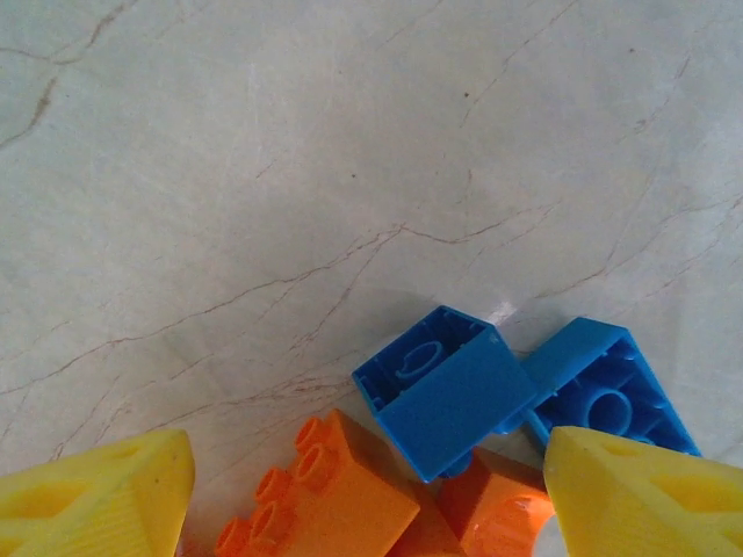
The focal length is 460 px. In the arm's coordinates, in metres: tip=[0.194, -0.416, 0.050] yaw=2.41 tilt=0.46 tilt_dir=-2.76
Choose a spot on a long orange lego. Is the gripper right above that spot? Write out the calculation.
Long orange lego: pixel (496, 505)
Spot straight below the gripper: (360, 437)
Gap right in the picture ≈ 0.035 m
Gap up in the picture ≈ -0.022 m
Picture right, in the arm's axes = (cos(yaw), sin(yaw)) = (cos(2.41), sin(2.41)) = (-0.744, 0.668)
Picture up, in the arm's axes = (-sin(yaw), cos(yaw)) = (-0.668, -0.744)
Move = gap right · picture right + gap up · picture up = 0.035 · (-0.744, 0.668) + (-0.022) · (-0.668, -0.744) = (-0.011, 0.040) m
Goal = tip + move = (0.194, -0.416) + (-0.011, 0.040) = (0.183, -0.376) m
Length of the move = √((-0.011)² + 0.040²) = 0.041 m
Lined up (within 0.02 m)? 0.041 ≥ 0.02, so no
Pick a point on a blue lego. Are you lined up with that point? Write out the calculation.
Blue lego: pixel (447, 385)
Spot straight below the gripper: (360, 437)
Gap right in the picture ≈ 0.017 m
Gap up in the picture ≈ 0.013 m
Picture right, in the arm's axes = (cos(yaw), sin(yaw)) = (cos(2.41), sin(2.41)) = (-0.744, 0.668)
Picture up, in the arm's axes = (-sin(yaw), cos(yaw)) = (-0.668, -0.744)
Move = gap right · picture right + gap up · picture up = 0.017 · (-0.744, 0.668) + 0.013 · (-0.668, -0.744) = (-0.021, 0.002) m
Goal = tip + move = (0.194, -0.416) + (-0.021, 0.002) = (0.173, -0.414) m
Length of the move = √((-0.021)² + 0.002²) = 0.021 m
Lined up (within 0.02 m)? 0.021 ≥ 0.02, so no
